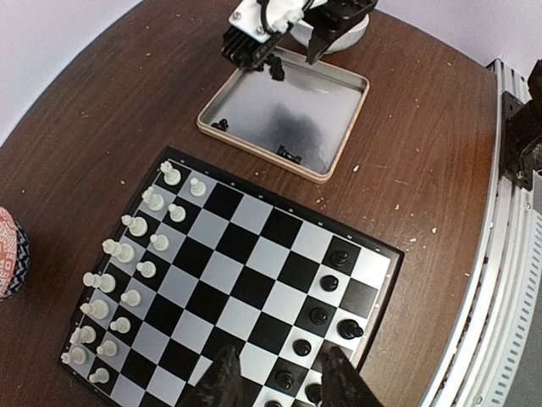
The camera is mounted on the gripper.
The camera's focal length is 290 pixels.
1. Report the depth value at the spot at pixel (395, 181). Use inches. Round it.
The z-distance from the camera to the spot at pixel (395, 181) is 12in.
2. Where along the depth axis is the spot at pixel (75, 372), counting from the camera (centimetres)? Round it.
The spot at pixel (75, 372) appears at a camera distance of 21cm.
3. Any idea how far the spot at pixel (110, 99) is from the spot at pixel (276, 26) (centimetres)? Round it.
Straight-line distance, the spot at pixel (110, 99) to the spot at pixel (276, 26): 29cm.
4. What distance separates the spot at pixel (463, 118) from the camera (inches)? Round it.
The spot at pixel (463, 118) has a depth from the camera of 14in.
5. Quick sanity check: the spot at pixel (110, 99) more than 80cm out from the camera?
Nope
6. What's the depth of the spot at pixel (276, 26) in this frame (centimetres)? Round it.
The distance between the lens and the spot at pixel (276, 26) is 18cm.
